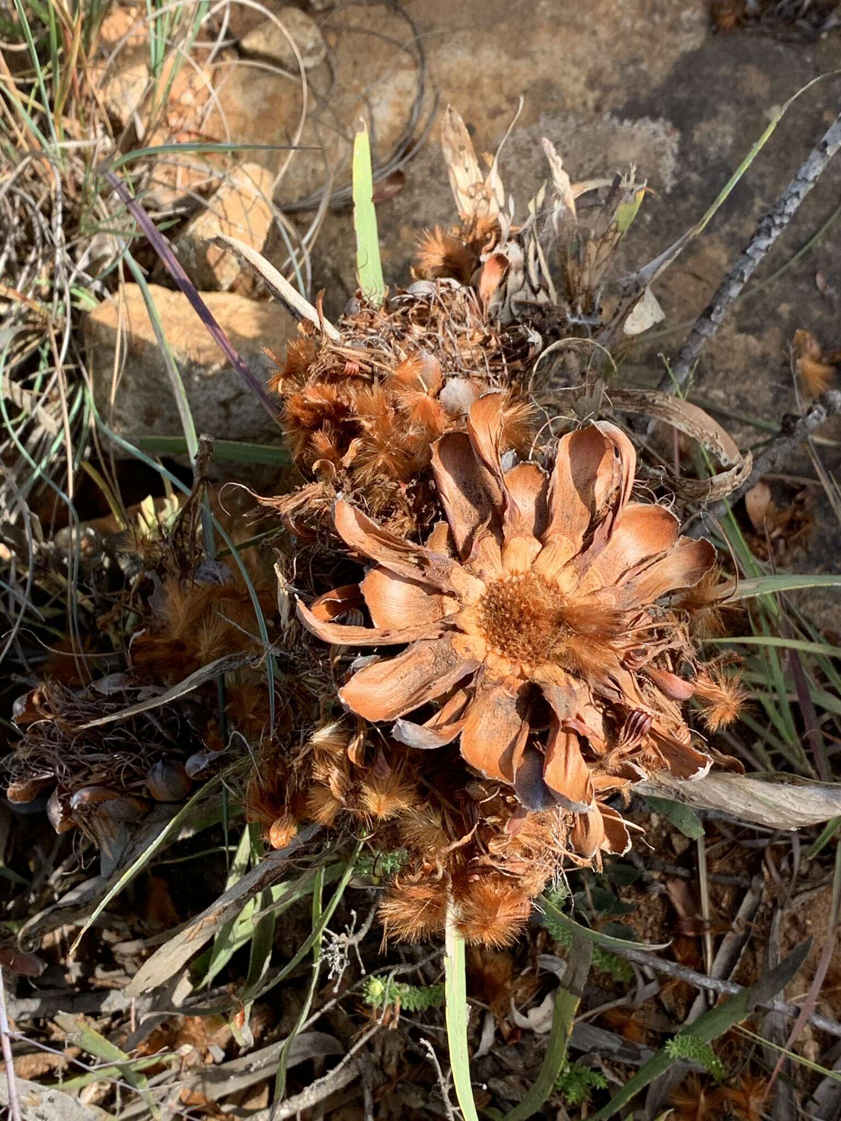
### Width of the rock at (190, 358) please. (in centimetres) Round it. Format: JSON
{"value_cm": 5}

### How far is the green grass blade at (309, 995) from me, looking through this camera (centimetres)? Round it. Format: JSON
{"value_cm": 29}

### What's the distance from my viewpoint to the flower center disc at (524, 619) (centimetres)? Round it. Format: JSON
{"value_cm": 25}

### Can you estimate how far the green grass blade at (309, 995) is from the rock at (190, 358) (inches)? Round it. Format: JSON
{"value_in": 7}

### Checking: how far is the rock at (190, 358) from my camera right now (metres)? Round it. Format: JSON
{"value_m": 0.37}

